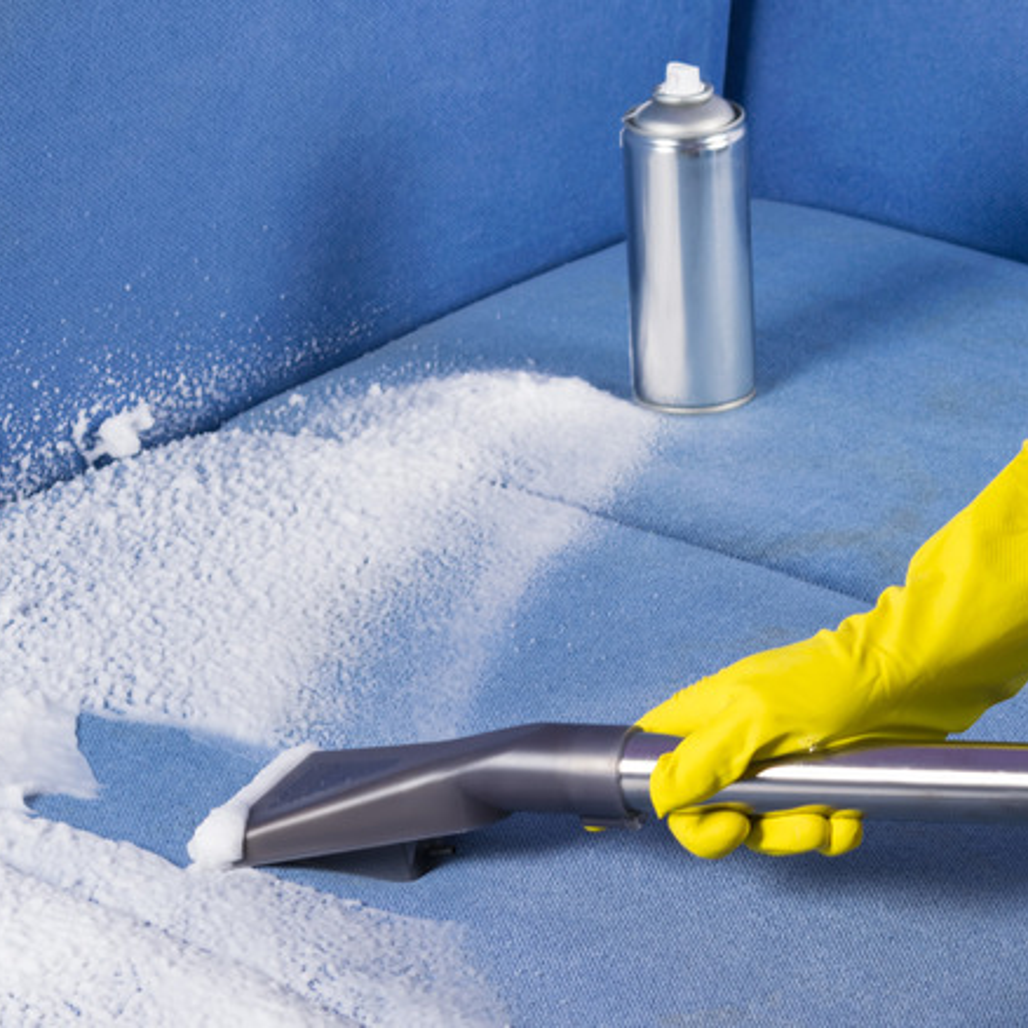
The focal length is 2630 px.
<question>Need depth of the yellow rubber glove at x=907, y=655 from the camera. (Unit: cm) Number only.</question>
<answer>113</answer>
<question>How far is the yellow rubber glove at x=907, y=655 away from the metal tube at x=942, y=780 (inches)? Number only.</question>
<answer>3</answer>
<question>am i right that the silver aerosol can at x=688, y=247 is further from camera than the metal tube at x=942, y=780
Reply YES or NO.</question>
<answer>YES.</answer>
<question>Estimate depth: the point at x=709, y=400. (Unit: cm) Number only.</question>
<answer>155</answer>
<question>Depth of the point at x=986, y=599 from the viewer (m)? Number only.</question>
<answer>1.12</answer>
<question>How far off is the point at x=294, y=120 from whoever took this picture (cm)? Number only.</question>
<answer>155</answer>
